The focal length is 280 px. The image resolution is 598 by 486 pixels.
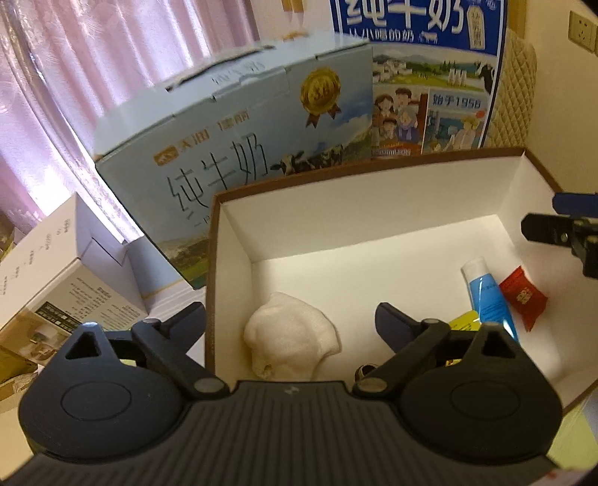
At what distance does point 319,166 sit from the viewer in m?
0.30

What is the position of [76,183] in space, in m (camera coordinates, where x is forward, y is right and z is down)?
(0.973, -0.978, -0.247)

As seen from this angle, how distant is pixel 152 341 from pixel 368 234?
0.27 meters

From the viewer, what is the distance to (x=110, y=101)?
857 mm

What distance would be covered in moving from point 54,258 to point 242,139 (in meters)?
0.23

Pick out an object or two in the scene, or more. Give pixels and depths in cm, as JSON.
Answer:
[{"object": "white cap", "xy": [474, 268], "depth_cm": 25.6}, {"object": "white carton", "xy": [56, 276], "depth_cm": 20.0}, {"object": "red sachet", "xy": [521, 297], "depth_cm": 22.5}, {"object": "yellow packet", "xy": [466, 320], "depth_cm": 23.4}, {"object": "light blue milk carton case", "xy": [231, 141], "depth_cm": 22.3}]

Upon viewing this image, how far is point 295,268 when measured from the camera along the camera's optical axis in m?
0.32

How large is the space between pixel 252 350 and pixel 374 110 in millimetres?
330

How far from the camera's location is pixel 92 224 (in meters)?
0.29

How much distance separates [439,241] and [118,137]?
35.2cm

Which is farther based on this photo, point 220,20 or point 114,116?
point 220,20

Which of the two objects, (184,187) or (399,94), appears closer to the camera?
(184,187)

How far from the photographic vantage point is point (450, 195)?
0.899ft

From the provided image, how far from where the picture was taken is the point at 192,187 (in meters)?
0.23

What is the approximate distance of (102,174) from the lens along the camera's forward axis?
17.4 centimetres

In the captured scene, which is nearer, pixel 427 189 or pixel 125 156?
pixel 125 156

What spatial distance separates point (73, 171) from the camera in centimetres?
92.6

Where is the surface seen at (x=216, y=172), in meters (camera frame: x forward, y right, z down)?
(0.235, -0.066, -0.058)
